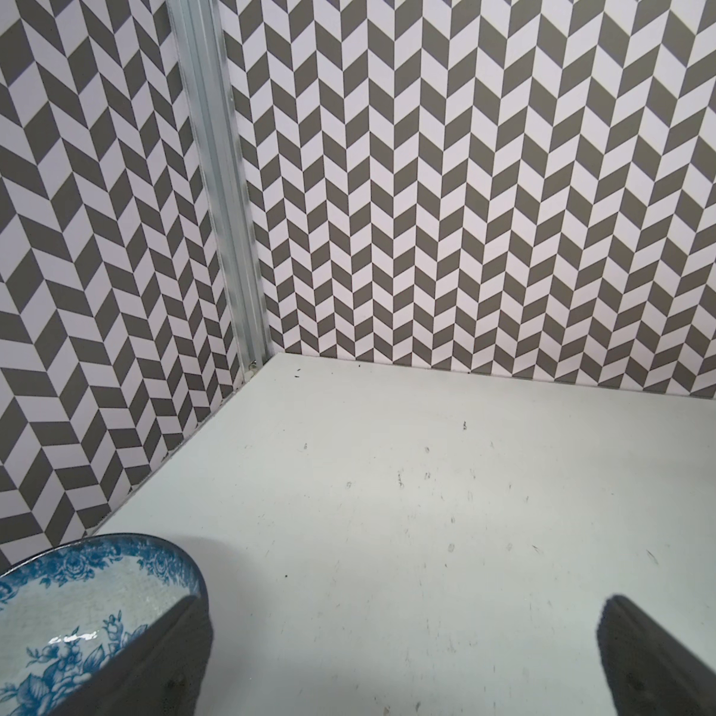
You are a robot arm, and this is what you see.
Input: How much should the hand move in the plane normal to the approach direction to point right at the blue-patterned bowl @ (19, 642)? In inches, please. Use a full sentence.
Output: The sideways and vertical offset from the gripper's axis to the blue-patterned bowl @ (19, 642) is 7.9 in to the left and 5.4 in down.
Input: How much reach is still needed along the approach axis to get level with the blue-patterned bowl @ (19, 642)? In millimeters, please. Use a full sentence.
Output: Along the tool axis, the blue-patterned bowl @ (19, 642) sits beyond the tool tip by 75 mm.
